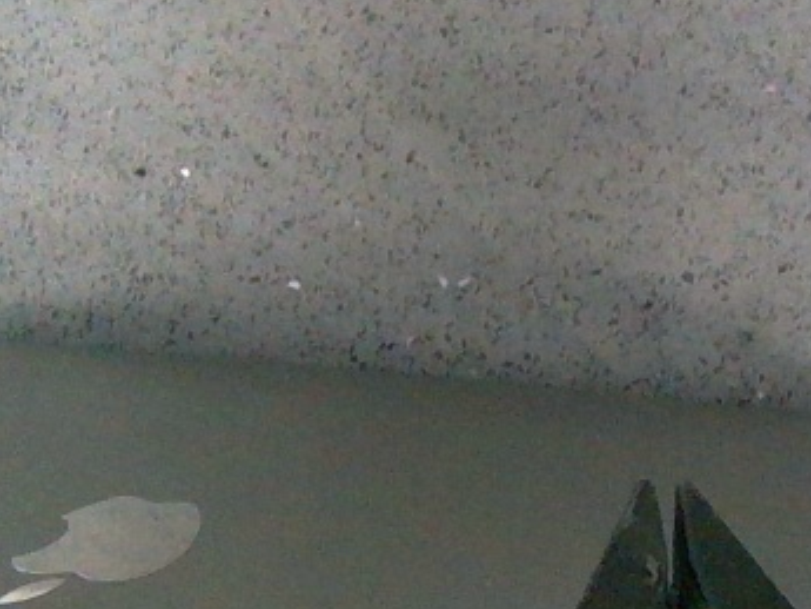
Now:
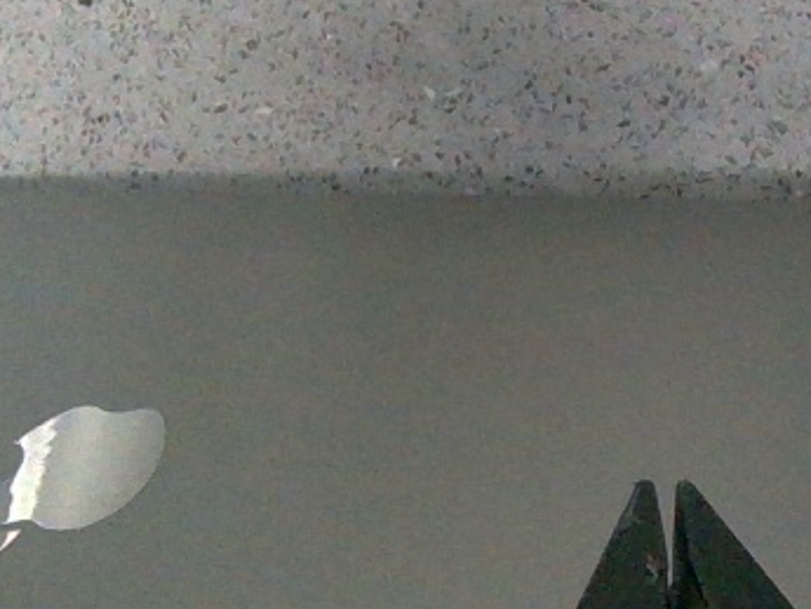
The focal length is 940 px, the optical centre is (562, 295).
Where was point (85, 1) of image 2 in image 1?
[140, 172]
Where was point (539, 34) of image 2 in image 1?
[542, 236]
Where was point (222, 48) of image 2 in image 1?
[260, 224]
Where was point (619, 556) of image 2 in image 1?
on the gripper
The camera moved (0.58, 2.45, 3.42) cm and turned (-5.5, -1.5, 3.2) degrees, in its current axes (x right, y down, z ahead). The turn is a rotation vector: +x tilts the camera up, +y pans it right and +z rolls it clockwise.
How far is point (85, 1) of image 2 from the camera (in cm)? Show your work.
In image 1: (140, 172)
Lens distortion: small
Without the rotation = (140, 172) rotated by (5.5, 1.5, -3.2) degrees = (154, 104)
Shift in y = 104 - 1 = 103 px
Pixels from centre = 104 - 295 = -191 px
Depth = (focal length * move down - pixels from centre * move ahead) / shift = (940 * 2.45 - (-191) * 3.42) / 103 = (2303 - (-653.22)) / 103 = 2956.22 / 103 = 28.7 cm
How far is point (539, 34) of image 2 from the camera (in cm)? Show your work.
In image 1: (542, 236)
Lens distortion: small
Without the rotation = (542, 236) rotated by (5.5, 1.5, -3.2) degrees = (561, 145)
Shift in y = 145 - 34 = 111 px
Pixels from centre = 145 - 295 = -150 px
Depth = (focal length * move down - pixels from centre * move ahead) / shift = (940 * 2.45 - (-150) * 3.42) / 111 = (2303 - (-513)) / 111 = 2816 / 111 = 25.4 cm
